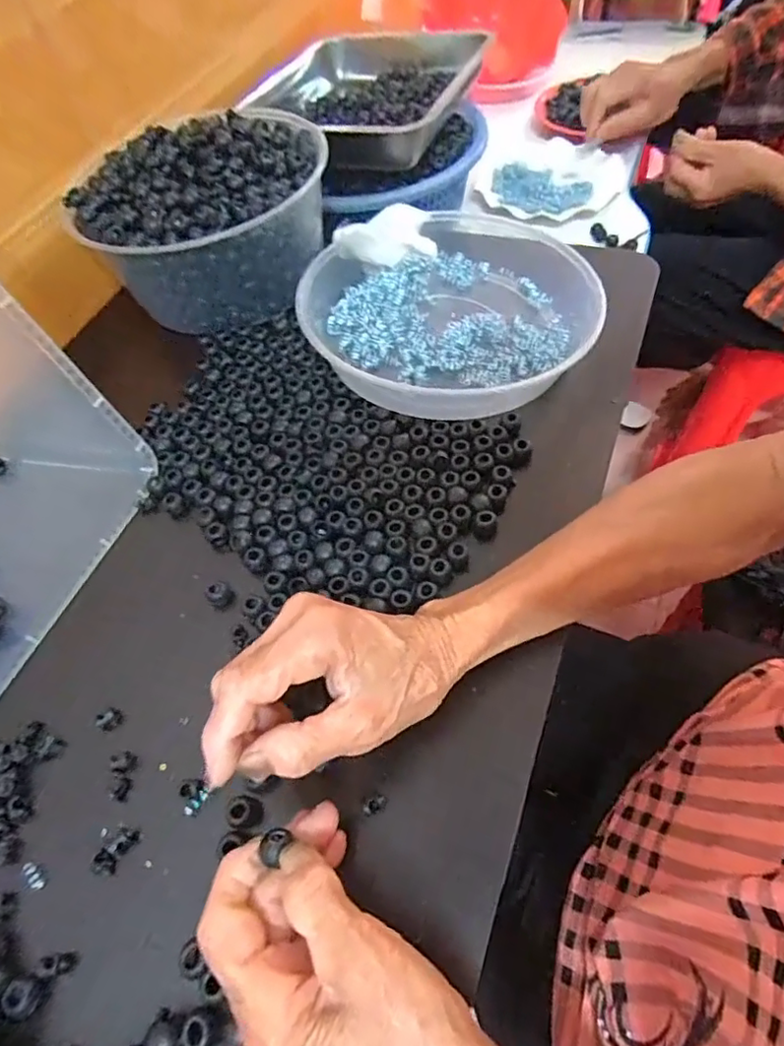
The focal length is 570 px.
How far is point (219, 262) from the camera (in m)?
0.452
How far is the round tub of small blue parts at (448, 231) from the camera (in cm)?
46.7
